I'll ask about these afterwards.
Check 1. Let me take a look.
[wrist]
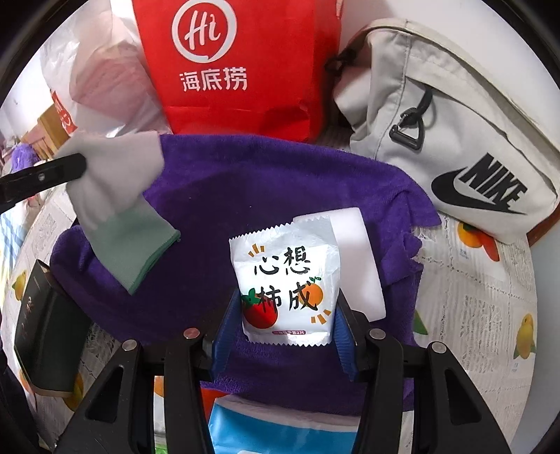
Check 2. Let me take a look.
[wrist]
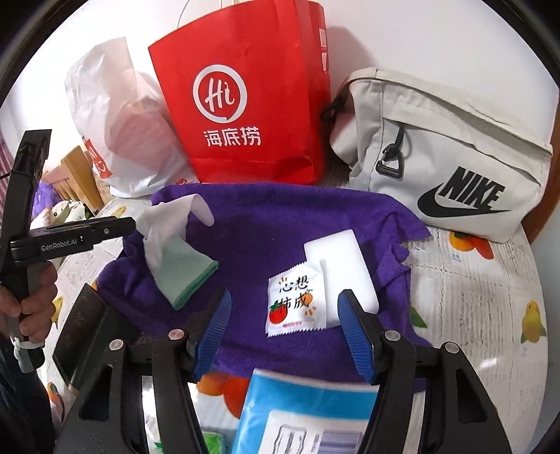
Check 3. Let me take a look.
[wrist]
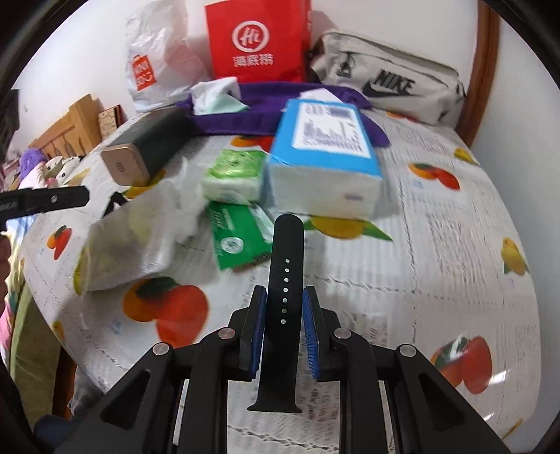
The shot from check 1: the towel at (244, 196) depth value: 8.0 in
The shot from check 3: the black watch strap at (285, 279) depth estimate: 5.1 in
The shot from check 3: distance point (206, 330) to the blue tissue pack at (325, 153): 6.2 in
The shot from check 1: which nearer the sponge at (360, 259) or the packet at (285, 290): the packet
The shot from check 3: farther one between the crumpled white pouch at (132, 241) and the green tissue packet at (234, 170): the green tissue packet
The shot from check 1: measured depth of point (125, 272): 5.1 in
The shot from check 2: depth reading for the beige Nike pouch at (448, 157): 6.7 in
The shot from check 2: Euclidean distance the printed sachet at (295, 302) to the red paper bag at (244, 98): 9.1 in
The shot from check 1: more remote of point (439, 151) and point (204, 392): point (439, 151)
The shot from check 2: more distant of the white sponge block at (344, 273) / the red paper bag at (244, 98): the red paper bag
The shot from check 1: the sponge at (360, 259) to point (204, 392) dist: 5.8 in
